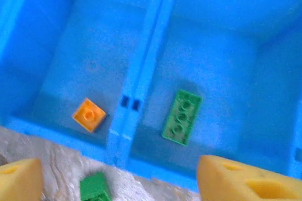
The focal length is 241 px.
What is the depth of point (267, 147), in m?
0.243
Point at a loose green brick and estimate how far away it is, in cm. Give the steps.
Location: (95, 191)
Endpoints: (81, 196), (109, 187)
Apparent span = √((109 - 81)² + (196 - 187)²) = 29 px
True span ≈ 3.5 cm
Depth = focal length × true span / apparent span = 241 × 3.5 / 29 = 29.1 cm
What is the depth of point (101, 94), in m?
0.337
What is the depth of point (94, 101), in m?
0.336
